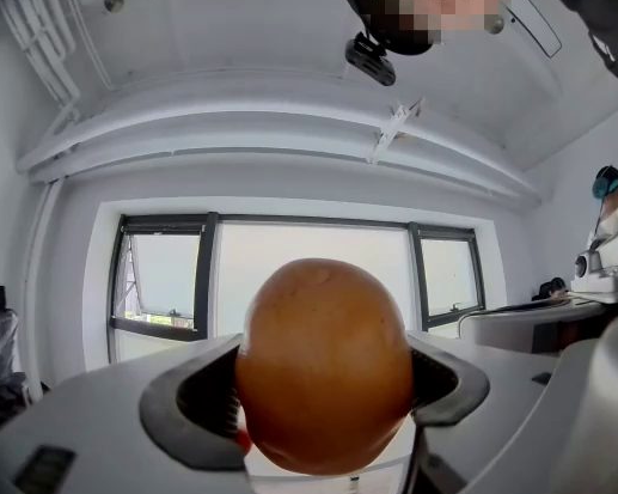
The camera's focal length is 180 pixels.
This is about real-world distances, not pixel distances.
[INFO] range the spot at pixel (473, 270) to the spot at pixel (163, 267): 2.91 m
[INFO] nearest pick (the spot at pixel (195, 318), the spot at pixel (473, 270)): The spot at pixel (195, 318)
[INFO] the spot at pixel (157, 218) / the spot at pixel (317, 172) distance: 1.30 m
